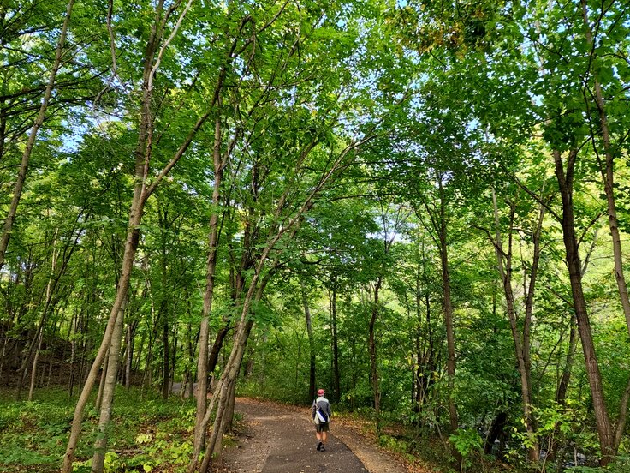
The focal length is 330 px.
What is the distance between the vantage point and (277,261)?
25.6ft

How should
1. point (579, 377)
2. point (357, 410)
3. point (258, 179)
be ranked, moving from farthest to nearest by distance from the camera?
point (357, 410)
point (579, 377)
point (258, 179)

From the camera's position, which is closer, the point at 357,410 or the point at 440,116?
the point at 440,116

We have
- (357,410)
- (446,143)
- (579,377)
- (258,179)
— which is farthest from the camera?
(357,410)

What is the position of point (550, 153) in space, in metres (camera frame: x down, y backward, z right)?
(-2.36, -9.32, 6.77)

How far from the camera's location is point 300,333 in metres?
22.2

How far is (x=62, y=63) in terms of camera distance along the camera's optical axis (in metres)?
5.26

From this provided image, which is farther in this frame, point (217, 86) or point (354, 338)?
point (354, 338)

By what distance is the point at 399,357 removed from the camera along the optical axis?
545 inches

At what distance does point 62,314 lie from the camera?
18.0 meters

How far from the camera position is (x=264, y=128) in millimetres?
7137

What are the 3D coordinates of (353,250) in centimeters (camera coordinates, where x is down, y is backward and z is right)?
(41, -933, 109)

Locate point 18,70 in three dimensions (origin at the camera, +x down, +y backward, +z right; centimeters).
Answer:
(-432, -892, -773)

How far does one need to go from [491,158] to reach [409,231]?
7302 millimetres

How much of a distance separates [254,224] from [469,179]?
17.7ft

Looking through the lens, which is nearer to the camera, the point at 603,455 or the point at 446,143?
the point at 603,455

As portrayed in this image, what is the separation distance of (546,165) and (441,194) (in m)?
2.81

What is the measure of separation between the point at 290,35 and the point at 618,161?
29.6 ft

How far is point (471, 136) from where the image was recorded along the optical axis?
26.0 ft

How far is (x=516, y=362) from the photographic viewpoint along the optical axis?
11273mm

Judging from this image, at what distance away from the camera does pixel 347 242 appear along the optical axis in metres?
10.1

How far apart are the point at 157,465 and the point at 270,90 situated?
835cm

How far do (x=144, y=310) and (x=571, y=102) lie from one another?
1385 centimetres
